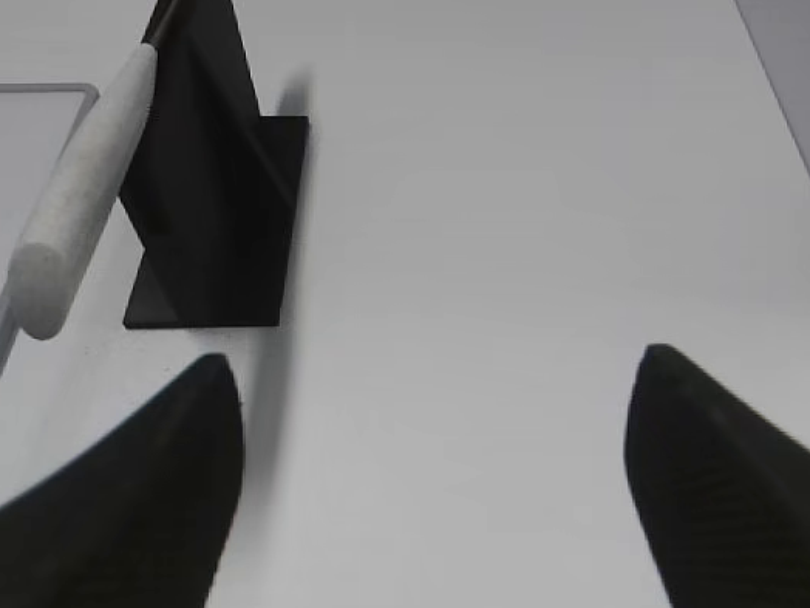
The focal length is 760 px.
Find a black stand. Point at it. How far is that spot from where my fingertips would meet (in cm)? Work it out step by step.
Where the fingertips would meet: pixel (439, 413), depth ≈ 12.1 cm
Black stand: pixel (212, 183), depth ≈ 37.2 cm
Ahead = object depth − fingertip depth = 37.2 − 12.1 = 25.1 cm
Right of the fingertips ≈ -11.3 cm
Down from the fingertips ≈ -6.0 cm
Distance = √(ahead² + right² + down²) = √(25.1² + (-11.3)² + (-6.0)²) = 28.2 cm
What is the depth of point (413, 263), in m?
0.414
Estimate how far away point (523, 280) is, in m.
0.407
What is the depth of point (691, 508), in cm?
9.7
